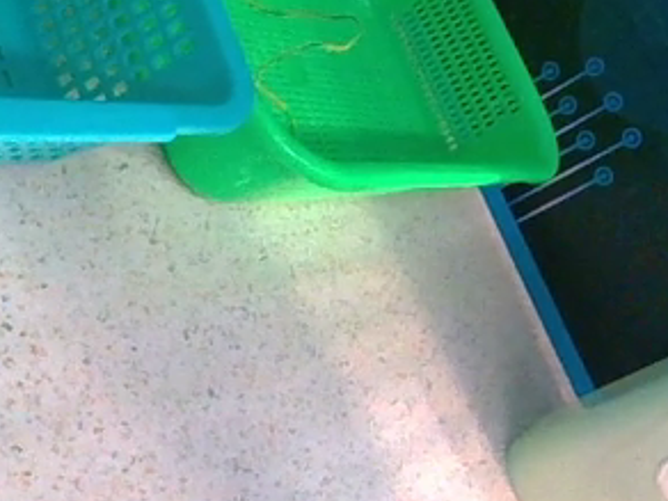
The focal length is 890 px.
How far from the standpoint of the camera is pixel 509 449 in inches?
25.45

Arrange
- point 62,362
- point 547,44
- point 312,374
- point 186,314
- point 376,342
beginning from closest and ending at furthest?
point 62,362
point 186,314
point 312,374
point 376,342
point 547,44

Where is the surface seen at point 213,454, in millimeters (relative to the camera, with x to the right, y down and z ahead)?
(-57, 97, 451)

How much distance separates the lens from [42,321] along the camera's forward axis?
410 millimetres

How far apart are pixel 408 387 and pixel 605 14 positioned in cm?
40.3

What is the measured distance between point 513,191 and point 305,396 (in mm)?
405

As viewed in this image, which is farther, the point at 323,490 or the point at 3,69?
the point at 323,490

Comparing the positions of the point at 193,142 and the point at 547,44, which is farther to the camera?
the point at 547,44

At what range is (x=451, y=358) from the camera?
64.5 centimetres

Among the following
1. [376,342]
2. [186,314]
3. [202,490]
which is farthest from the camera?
[376,342]

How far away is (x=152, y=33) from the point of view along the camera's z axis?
0.427m

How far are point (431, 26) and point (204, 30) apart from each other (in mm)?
383

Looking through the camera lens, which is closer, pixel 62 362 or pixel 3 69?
pixel 62 362

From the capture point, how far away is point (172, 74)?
1.378ft

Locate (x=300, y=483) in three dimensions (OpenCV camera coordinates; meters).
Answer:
(-0.016, 0.120, 0.486)

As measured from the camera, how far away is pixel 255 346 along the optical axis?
1.647 ft

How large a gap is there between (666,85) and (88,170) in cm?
51.5

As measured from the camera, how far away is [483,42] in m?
0.735

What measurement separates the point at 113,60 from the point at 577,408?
393 millimetres

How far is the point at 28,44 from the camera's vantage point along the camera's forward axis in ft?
1.496

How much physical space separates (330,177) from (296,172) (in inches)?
0.74

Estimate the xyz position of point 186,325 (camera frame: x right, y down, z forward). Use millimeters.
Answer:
(-75, 37, 472)

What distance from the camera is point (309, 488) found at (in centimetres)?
48.9
